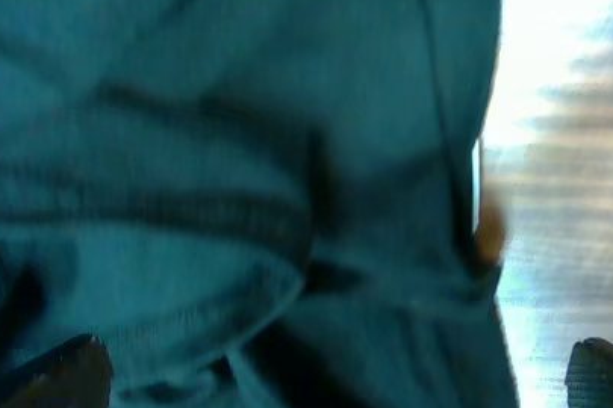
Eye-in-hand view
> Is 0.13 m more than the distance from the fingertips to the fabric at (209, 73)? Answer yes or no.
yes
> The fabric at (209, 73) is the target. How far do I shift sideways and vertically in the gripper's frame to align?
left 0.042 m, up 0.038 m
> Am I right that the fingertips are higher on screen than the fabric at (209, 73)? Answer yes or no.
no
